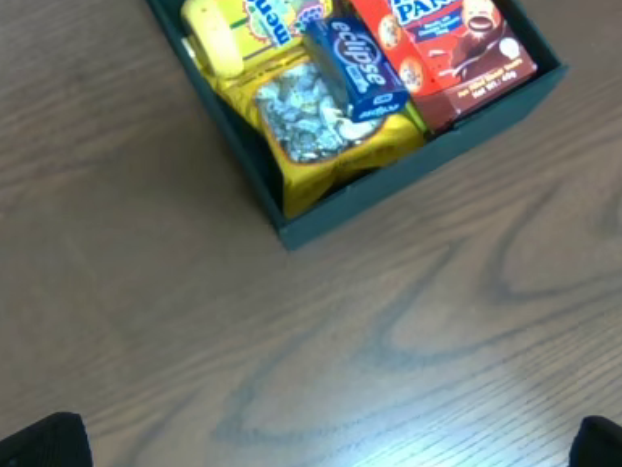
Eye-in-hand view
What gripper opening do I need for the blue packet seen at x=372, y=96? about 0.04 m
